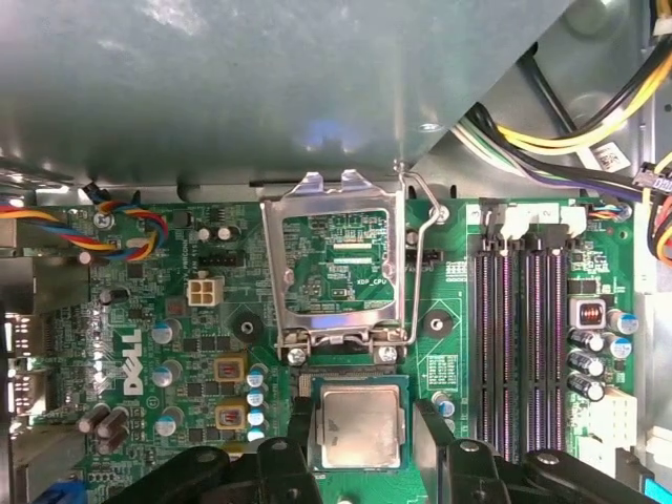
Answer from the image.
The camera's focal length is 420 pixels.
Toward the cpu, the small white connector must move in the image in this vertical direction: down.
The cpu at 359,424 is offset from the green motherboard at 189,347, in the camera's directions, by 6.6cm to the right, 2.8cm down and 0.6cm back.
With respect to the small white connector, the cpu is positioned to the right in the frame.
